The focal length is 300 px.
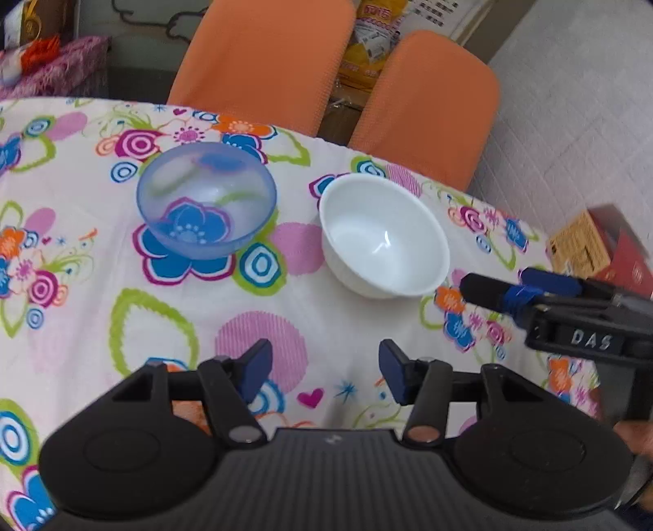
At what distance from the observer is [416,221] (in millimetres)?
271

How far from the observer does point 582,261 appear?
1.227 feet

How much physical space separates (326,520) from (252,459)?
21mm

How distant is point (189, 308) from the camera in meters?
0.189

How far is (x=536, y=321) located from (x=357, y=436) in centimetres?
9.7

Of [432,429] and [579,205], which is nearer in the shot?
[432,429]

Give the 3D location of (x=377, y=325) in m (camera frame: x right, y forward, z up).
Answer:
(0.032, 0.243, -0.044)

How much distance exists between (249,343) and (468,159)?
0.841 metres

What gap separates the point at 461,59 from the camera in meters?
0.616

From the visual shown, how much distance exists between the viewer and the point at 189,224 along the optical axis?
22.1cm

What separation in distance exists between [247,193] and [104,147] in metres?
0.172

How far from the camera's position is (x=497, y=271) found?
35.5 cm

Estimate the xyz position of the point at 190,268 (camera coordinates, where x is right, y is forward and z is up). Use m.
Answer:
(-0.107, 0.204, 0.002)

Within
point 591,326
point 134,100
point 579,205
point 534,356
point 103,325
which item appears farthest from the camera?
point 134,100

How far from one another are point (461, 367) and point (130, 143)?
38.9 cm

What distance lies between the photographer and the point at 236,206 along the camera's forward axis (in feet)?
0.809

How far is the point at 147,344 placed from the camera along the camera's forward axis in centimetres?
16.5

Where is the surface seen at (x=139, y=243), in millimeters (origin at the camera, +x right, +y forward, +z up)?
(-150, 195, 21)

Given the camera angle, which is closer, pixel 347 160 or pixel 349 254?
pixel 349 254

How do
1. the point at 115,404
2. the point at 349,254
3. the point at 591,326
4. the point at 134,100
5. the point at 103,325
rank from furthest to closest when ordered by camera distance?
the point at 134,100 → the point at 349,254 → the point at 103,325 → the point at 591,326 → the point at 115,404

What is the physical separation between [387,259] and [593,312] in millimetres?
197

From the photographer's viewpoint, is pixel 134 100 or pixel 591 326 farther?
pixel 134 100

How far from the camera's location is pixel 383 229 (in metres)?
0.287
